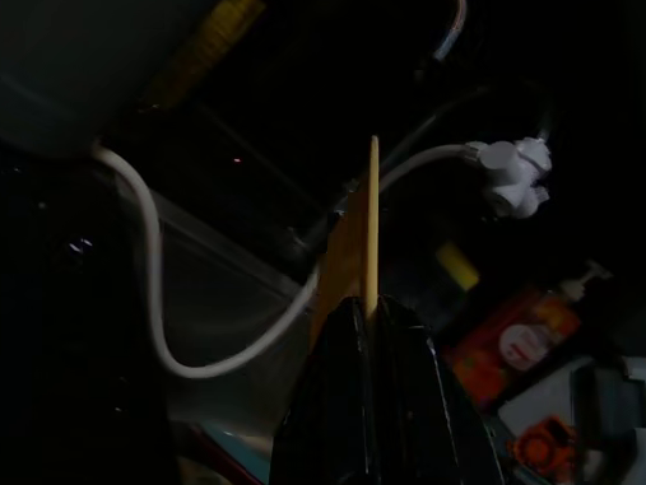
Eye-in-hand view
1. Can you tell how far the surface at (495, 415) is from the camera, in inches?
Around 30.0 inches.
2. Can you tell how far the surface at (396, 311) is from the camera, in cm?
Around 9.5 centimeters.
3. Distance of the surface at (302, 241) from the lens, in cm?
Around 60.2 centimeters.
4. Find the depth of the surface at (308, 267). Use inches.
Around 23.2 inches.
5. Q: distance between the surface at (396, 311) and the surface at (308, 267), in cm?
Around 49.5 centimeters.
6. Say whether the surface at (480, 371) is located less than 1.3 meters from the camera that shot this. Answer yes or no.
Yes.
